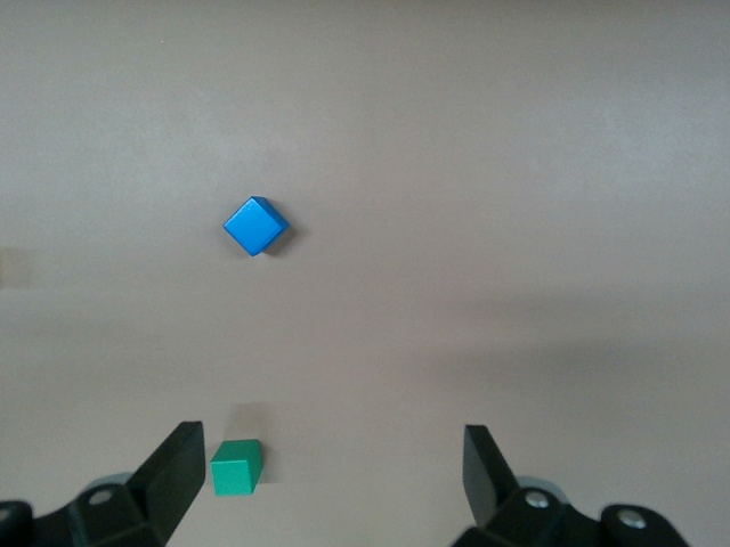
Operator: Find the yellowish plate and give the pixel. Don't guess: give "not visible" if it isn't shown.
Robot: not visible
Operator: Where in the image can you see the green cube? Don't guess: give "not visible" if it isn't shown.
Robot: (236, 467)
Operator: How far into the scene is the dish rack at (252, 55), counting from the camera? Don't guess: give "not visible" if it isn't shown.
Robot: not visible
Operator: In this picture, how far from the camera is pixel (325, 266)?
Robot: about 55.4 centimeters
